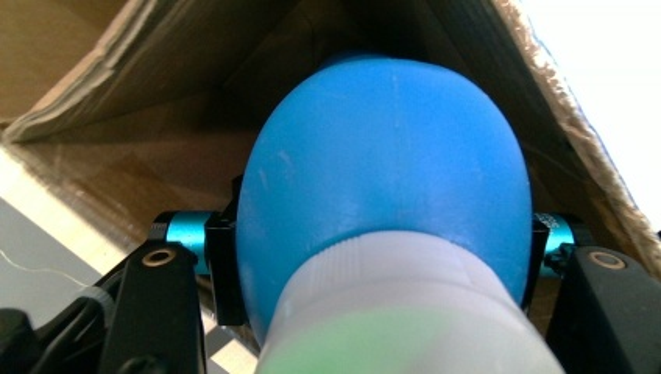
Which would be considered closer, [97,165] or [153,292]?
[153,292]

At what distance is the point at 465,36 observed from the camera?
8.2 cm

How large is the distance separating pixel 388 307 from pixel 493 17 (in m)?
0.060

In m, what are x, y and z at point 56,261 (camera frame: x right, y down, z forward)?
(-0.921, 0.248, 1.128)

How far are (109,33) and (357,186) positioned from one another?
2.25 inches

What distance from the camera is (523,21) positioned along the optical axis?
6.4 cm

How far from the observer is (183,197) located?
0.105 metres

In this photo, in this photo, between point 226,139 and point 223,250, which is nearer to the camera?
point 223,250

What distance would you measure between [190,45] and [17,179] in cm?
27.2

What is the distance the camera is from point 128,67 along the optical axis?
0.078 metres

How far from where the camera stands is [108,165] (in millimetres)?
90

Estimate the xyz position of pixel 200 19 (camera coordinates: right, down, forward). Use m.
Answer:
(-0.036, -0.046, 0.093)

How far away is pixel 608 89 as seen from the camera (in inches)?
9.01

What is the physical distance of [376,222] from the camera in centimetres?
7.0

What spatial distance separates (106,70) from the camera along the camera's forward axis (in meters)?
0.069

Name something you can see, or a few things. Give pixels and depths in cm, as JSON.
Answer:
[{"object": "blue bottle", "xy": [382, 179], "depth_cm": 7.1}]

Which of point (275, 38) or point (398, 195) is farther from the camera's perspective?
point (275, 38)

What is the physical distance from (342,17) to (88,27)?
5.45 inches
